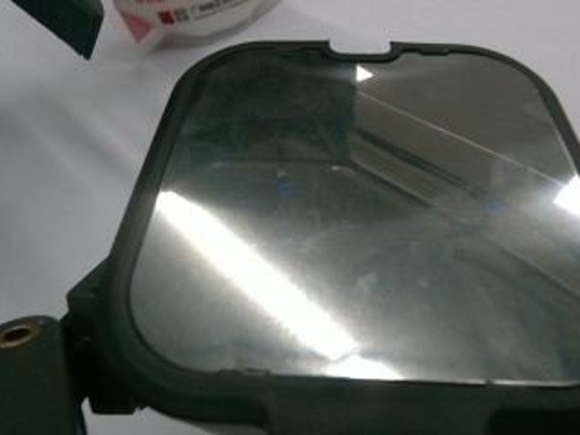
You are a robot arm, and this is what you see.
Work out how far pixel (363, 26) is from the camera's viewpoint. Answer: 9.8 in from the camera.
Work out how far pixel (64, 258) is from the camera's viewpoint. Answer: 7.5 in from the camera.
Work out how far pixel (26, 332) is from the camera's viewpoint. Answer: 2.8 in from the camera.
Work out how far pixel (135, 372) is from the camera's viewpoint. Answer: 2.5 in from the camera.
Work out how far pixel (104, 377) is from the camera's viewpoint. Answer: 2.8 in from the camera.
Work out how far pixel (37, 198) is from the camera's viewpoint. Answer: 8.4 in from the camera.
